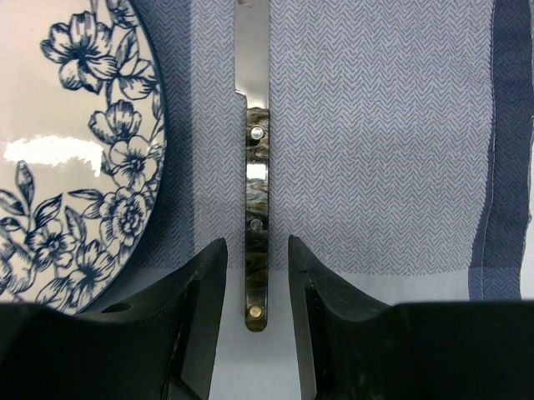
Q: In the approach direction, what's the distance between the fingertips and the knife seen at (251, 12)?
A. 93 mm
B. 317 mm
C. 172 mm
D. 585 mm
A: A
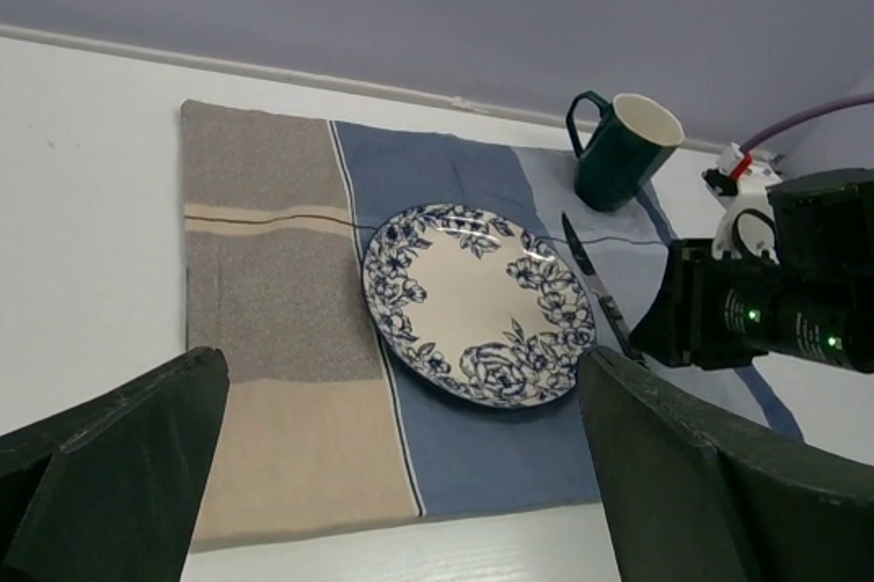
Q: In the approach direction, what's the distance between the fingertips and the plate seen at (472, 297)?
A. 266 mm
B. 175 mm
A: A
